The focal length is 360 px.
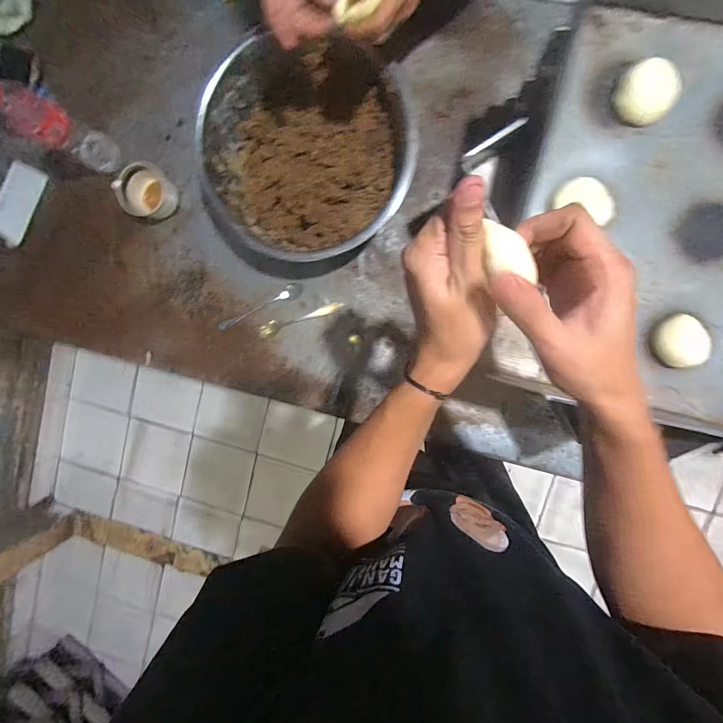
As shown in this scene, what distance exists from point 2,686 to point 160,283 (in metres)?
2.449

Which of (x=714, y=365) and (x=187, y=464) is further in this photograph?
(x=187, y=464)

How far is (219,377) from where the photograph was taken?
2.428 ft

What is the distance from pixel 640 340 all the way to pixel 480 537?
1.054 ft

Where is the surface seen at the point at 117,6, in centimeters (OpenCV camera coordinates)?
(-47.0, -68.5, 69.4)

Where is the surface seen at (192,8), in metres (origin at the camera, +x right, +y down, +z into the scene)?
(-0.326, -0.681, 0.693)

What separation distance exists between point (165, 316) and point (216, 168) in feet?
1.040

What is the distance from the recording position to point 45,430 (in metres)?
1.646

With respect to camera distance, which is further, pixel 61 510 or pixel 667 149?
pixel 61 510

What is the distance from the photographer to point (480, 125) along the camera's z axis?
671mm

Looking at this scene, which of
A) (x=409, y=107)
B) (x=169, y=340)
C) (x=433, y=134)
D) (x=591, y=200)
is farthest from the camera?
(x=169, y=340)

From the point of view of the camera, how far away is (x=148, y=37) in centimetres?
70.3

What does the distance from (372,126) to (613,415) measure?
1.972ft

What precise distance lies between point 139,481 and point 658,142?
200.1 centimetres

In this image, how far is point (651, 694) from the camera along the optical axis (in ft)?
0.685

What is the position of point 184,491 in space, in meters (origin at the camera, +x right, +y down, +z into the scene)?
(-0.804, 0.592, 1.631)

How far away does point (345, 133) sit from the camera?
632 millimetres

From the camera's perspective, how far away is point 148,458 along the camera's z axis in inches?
64.54

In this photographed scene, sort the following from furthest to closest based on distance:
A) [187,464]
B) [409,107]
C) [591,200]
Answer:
1. [187,464]
2. [409,107]
3. [591,200]

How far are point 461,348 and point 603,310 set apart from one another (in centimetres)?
9.2

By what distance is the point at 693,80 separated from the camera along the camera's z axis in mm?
397

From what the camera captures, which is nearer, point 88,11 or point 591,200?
point 591,200

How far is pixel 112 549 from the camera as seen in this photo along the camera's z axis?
5.587ft
